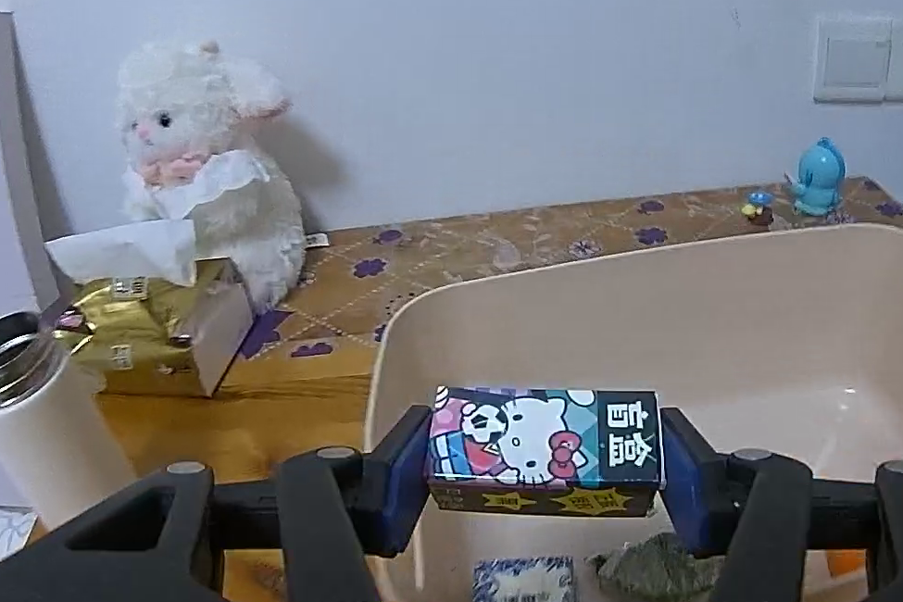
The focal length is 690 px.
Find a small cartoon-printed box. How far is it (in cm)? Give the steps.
Location: (501, 448)
Edges: (544, 514), (547, 389)
Span in pixels = sqrt((547 - 544)^2 + (514 - 389)^2) = 125 px
Physical span: about 2.6 cm
Depth = focal length * physical span / span in pixels = 690 * 2.6 / 125 = 14.4 cm
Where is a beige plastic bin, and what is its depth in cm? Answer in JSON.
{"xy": [800, 340], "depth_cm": 39.7}
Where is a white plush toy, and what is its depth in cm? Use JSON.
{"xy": [193, 106], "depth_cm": 48.2}
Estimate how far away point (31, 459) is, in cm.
25.2
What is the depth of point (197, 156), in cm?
49.7
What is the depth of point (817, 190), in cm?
62.4
